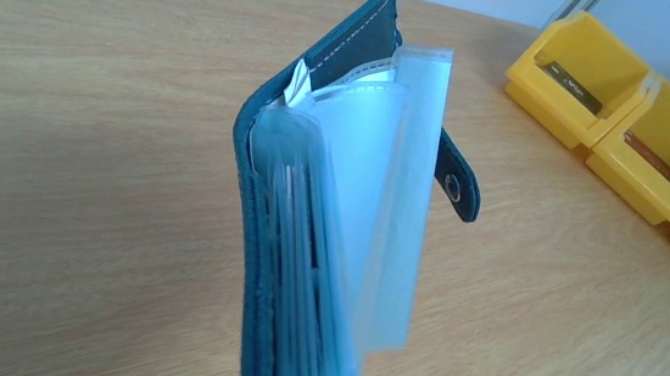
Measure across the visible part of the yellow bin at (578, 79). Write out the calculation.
True size ≈ 12.1 cm
Edge pixels: (535, 40), (621, 120)
Size in pixels = √((621 - 535)² + (120 - 40)²) = 117 px
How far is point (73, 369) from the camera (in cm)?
19.7
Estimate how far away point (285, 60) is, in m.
0.388
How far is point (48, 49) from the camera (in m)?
0.286
